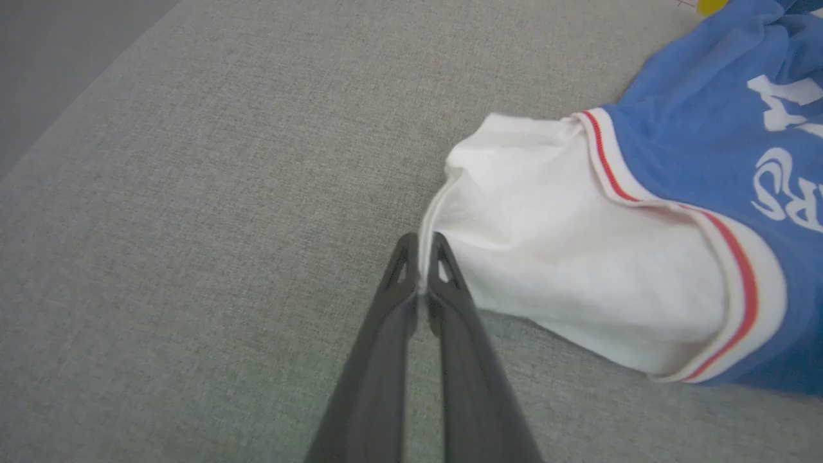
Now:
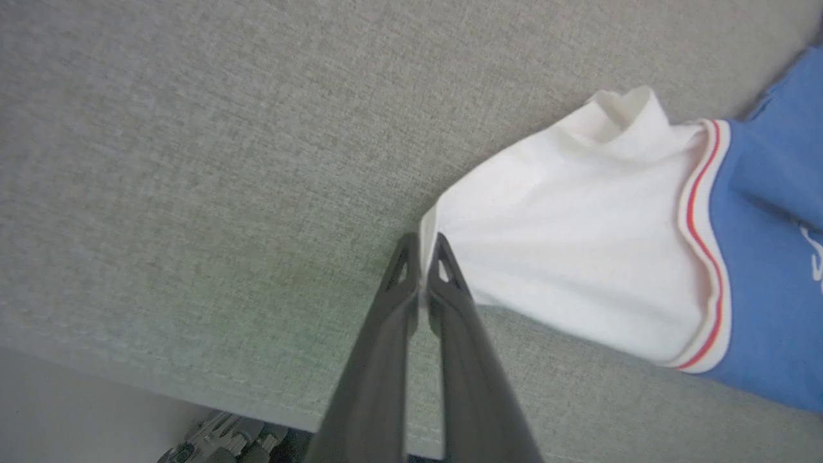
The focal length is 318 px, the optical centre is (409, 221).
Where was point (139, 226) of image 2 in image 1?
out of view
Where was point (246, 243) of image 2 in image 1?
out of view
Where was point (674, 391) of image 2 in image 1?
out of view
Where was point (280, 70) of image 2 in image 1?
[257, 406]
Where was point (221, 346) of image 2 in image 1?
out of view
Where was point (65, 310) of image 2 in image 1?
out of view
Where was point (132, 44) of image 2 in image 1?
[147, 405]
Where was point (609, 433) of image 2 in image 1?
out of view
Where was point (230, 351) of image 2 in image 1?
out of view
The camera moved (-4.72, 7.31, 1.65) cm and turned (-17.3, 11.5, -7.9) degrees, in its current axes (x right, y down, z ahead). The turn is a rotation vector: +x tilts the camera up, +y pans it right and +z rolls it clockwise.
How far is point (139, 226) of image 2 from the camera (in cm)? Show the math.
In image 1: out of view, so can't triangulate
Depth by eye: about 9.4 cm
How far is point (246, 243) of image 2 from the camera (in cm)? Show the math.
In image 1: out of view, so can't triangulate
Depth by eye: about 10.2 cm
